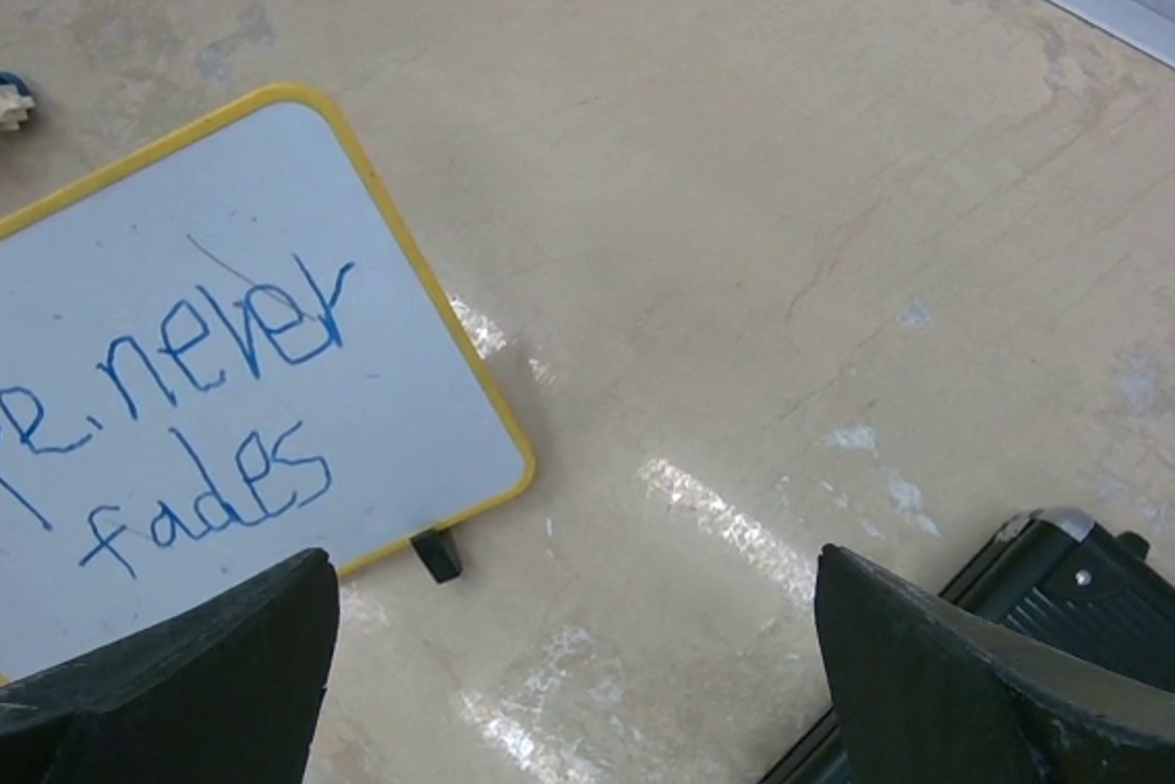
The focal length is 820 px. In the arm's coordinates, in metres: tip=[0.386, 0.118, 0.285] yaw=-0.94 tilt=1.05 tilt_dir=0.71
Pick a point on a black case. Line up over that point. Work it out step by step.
Black case: at (1074, 588)
Going straight down, the gripper lands at: (649, 590)
Offset right in the image ≈ 0.177 m
Offset up in the image ≈ 0.000 m
Image right, in the arm's axes = (cos(yaw), sin(yaw)) = (cos(-0.94), sin(-0.94)) = (0.590, -0.808)
Image up, in the arm's axes = (-sin(yaw), cos(yaw)) = (0.808, 0.590)
Move = offset right × image right + offset up × image up = 0.177 × (0.590, -0.808) + 0.000 × (0.808, 0.590) = (0.104, -0.143) m
New position = tip + move = (0.386, 0.118) + (0.104, -0.143) = (0.490, -0.025) m
Distance to move = √(0.104² + (-0.143)²) = 0.177 m
Lined up before moving (within 0.02 m)? 0.177 ≥ 0.02, so no
